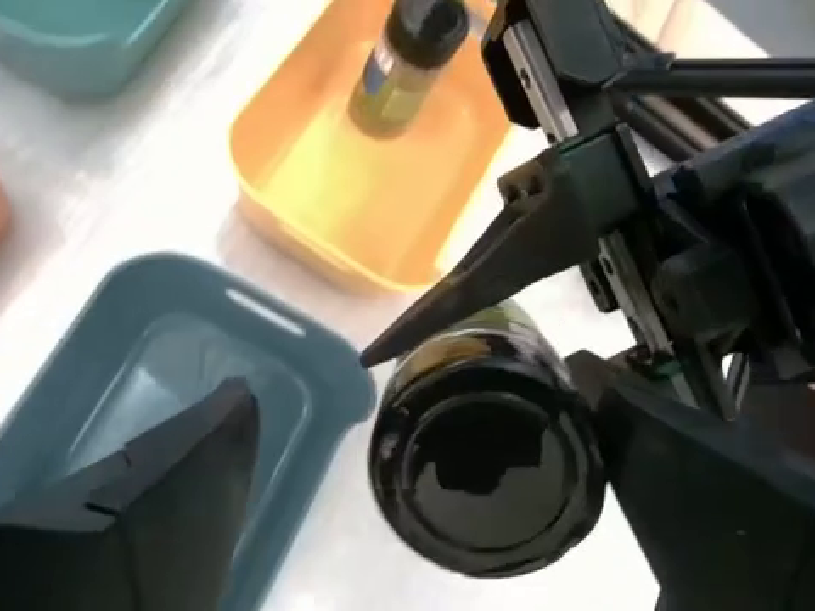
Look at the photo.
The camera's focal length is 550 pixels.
The dark lid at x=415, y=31: which way does the blue bin at x=177, y=330 have to move to get there, right or left?
Answer: right
Which vertical direction in the image should the gripper move in to line up with the dark lid?
Answer: up
hey, quick one: if someone slid the dark-lidded thyme jar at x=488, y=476 over to the blue bin at x=177, y=330, would it be getting closer to the camera or farther from it?
Answer: farther
In the camera view, which way is the dark-lidded thyme jar from the blue bin at x=177, y=330: left or right?
Answer: right
When the dark lid is moved over to the dark-lidded thyme jar, does it end up farther from the camera or closer to it?
Answer: closer
To be placed on the dark-lidded thyme jar, does the dark lid have to go down or up in the frame?
Answer: down
Relative to the dark-lidded thyme jar, is the blue bin at x=177, y=330 up or down in the image?
Answer: up
